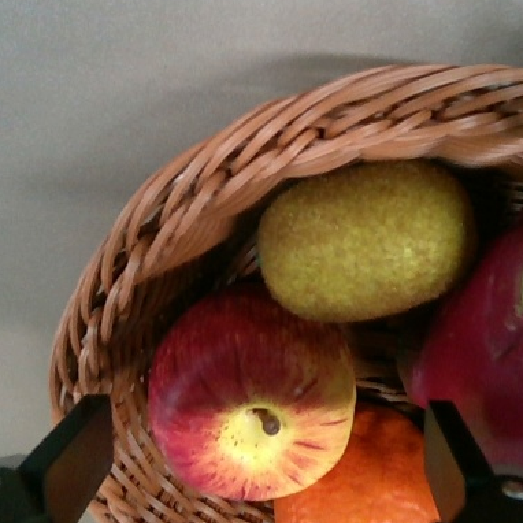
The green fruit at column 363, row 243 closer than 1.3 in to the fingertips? Nope
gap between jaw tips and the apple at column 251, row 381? Looks like 18 mm.
